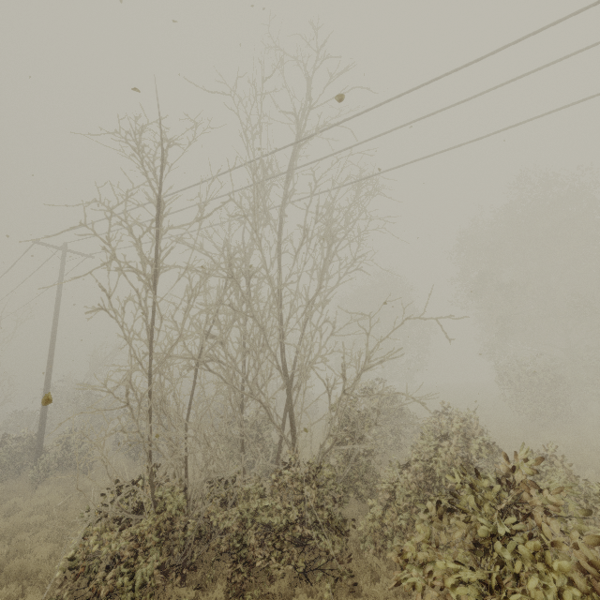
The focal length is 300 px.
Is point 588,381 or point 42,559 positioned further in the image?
point 588,381

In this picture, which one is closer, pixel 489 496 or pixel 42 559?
pixel 489 496

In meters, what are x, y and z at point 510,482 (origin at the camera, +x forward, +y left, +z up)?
(4.12, -2.89, -2.50)

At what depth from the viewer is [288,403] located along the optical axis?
7809mm

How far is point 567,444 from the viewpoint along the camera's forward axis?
14.0m

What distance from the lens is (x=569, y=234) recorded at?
22234mm

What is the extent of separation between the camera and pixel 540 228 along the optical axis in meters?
23.2

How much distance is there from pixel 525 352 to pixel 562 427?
70.0ft

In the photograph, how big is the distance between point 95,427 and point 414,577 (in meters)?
25.6

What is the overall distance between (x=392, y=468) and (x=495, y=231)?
2579 cm

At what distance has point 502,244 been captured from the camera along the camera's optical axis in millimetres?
26453

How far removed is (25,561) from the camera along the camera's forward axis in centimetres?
720

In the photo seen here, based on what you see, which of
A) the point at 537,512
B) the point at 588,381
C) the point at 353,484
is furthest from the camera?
the point at 588,381

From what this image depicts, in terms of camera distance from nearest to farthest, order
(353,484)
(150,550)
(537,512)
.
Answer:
(537,512) < (150,550) < (353,484)

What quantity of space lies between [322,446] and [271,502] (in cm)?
155

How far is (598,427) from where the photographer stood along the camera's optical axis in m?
16.1

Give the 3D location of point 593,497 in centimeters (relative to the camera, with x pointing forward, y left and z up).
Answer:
(639, -626, -420)

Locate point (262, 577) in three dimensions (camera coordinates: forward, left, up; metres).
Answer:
(6.48, 0.80, -5.98)

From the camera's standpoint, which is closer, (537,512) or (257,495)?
(537,512)

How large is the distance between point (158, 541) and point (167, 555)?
817 millimetres

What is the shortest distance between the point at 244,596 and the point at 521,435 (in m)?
15.6
